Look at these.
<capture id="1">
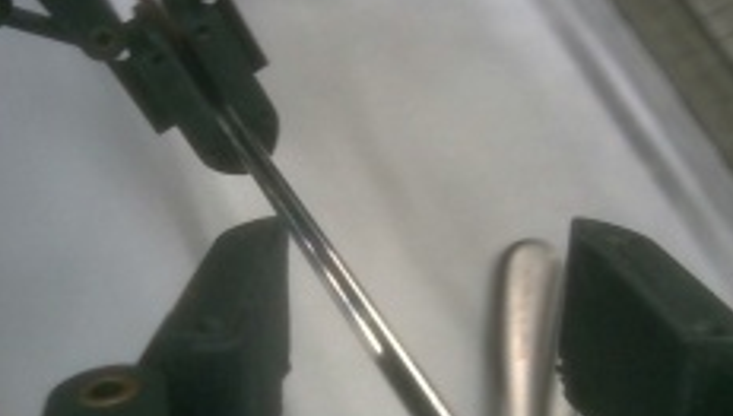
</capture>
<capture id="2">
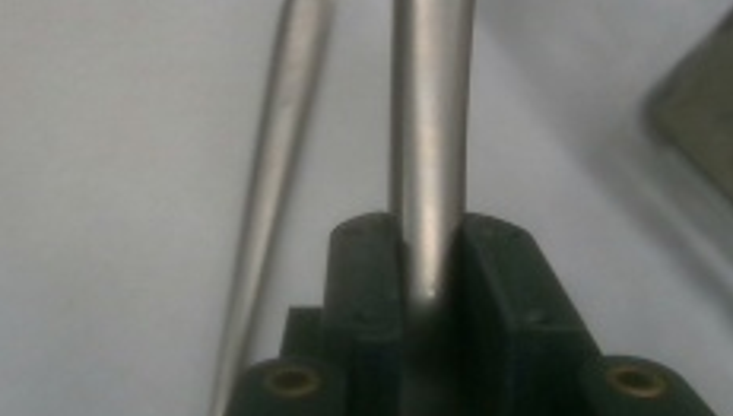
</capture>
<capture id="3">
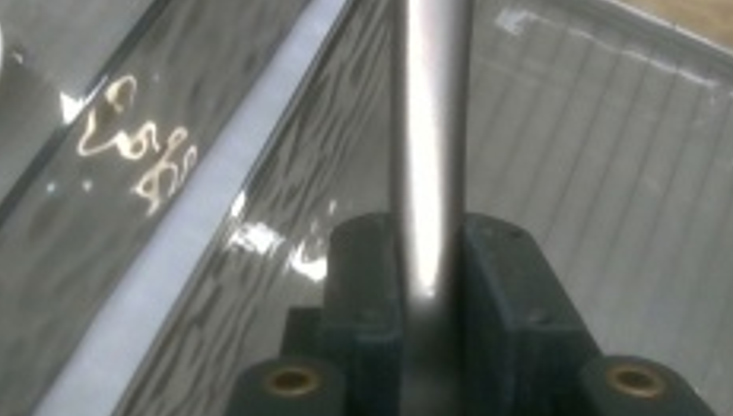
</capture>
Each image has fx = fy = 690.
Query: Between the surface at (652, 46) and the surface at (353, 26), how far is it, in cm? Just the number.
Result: 13.2
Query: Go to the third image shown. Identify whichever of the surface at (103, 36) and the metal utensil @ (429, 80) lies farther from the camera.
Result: surface at (103, 36)
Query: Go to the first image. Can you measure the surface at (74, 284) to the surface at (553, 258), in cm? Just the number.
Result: 15.0
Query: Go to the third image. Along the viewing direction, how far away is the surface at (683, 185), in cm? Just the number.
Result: 22.9
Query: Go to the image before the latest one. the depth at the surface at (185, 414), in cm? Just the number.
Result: 16.5
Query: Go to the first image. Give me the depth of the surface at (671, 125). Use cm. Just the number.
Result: 23.9
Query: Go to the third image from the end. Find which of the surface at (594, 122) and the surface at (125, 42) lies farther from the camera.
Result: surface at (594, 122)
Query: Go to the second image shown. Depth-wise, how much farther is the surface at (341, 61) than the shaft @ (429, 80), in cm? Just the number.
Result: 10.0
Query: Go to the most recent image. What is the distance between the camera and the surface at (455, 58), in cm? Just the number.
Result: 8.9
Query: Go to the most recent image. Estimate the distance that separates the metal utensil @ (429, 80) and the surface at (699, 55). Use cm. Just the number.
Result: 19.3
